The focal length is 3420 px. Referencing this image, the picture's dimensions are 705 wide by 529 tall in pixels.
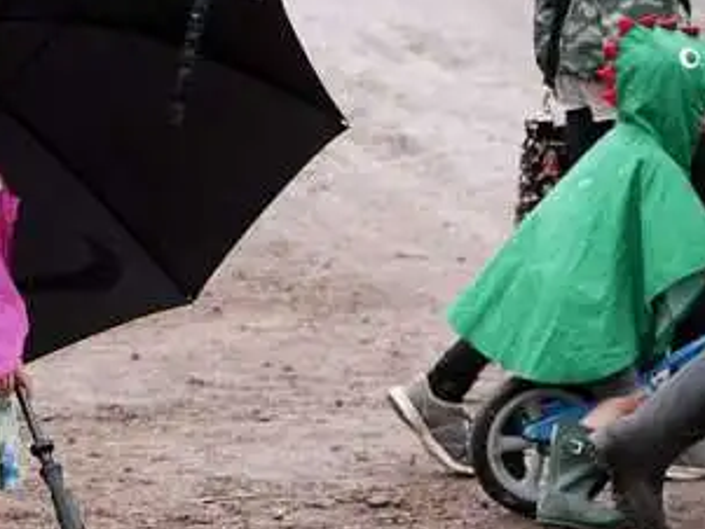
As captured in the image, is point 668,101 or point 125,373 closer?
point 668,101

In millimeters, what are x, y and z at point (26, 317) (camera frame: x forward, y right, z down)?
(5945, -565, 91)

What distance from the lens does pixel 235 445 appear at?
27.0 feet

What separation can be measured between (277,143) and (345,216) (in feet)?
19.9

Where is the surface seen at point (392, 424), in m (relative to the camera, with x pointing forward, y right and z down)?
(8.49, 0.10, 0.40)

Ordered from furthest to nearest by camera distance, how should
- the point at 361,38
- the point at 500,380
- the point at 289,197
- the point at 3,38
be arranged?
1. the point at 361,38
2. the point at 289,197
3. the point at 500,380
4. the point at 3,38

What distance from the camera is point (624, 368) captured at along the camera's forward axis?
7.15 m

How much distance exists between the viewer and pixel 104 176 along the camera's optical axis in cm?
613

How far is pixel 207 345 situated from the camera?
9.74 m

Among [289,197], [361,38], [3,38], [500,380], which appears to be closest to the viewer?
[3,38]

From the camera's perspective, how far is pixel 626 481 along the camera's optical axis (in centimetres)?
698

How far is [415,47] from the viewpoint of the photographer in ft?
58.6

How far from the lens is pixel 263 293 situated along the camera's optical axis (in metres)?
10.6

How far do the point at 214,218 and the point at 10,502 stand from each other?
5.07 feet

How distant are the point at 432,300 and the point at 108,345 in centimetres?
114

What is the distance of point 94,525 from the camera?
7.33 metres

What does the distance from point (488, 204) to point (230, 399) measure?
3617mm

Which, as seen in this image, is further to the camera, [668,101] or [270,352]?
[270,352]

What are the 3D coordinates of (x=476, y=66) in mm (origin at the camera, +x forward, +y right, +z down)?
(16940, 616, -983)

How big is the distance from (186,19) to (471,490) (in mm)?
2101

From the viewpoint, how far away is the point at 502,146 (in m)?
14.0

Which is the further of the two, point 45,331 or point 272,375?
point 272,375

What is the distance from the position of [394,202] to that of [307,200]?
1.13 ft
